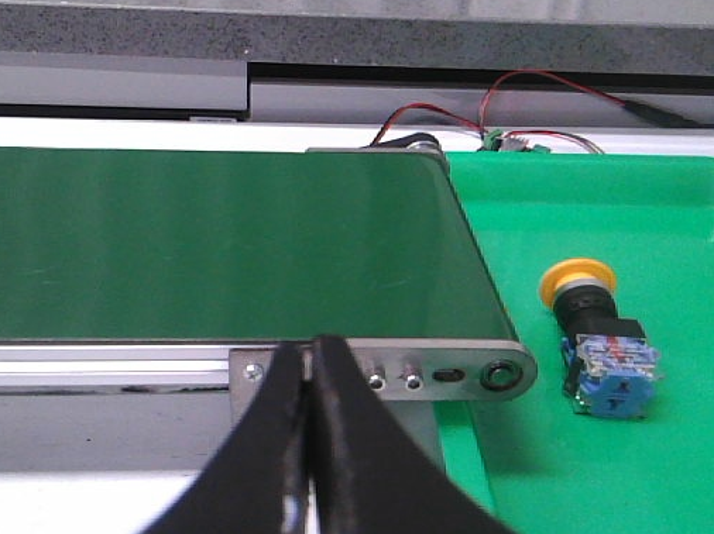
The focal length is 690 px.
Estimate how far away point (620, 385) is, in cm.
30.6
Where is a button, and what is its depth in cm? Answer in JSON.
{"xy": [598, 331], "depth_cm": 32.4}
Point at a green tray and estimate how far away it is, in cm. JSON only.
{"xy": [704, 476], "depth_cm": 29.2}
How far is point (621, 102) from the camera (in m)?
0.581
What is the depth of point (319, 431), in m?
0.089
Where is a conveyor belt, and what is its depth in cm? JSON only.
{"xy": [155, 255], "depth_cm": 29.9}
